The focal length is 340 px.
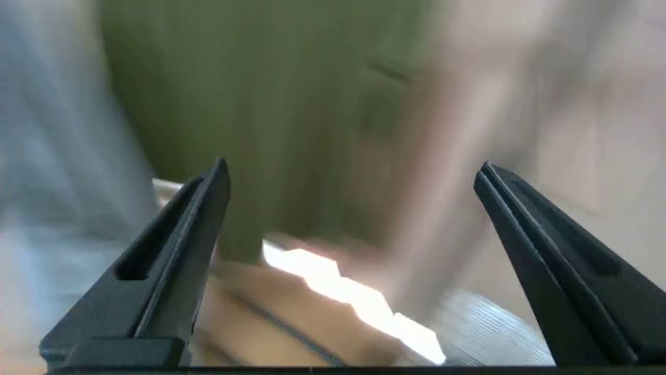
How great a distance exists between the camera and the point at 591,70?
52.7cm

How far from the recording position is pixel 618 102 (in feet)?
1.768

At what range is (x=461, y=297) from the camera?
0.724 metres

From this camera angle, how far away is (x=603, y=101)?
0.546 metres

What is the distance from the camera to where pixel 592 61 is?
0.520 meters

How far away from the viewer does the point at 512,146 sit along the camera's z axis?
64.0cm

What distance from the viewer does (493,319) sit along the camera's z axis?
2.215 feet
